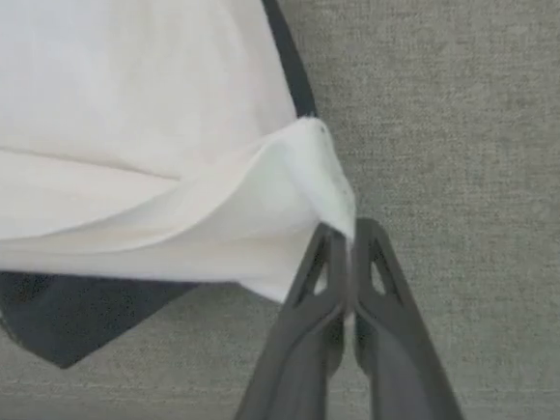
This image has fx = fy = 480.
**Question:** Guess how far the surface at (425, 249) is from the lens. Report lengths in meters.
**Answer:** 0.126m

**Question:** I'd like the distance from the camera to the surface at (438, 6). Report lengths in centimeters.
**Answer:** 11.9cm

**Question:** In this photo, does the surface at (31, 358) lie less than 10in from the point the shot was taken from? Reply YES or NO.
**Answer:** YES

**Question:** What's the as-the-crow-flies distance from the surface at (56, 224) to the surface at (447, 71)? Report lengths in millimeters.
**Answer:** 107mm

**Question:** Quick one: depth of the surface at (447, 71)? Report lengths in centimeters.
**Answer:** 12.0cm

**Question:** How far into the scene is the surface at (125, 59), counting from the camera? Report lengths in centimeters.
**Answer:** 13.5cm

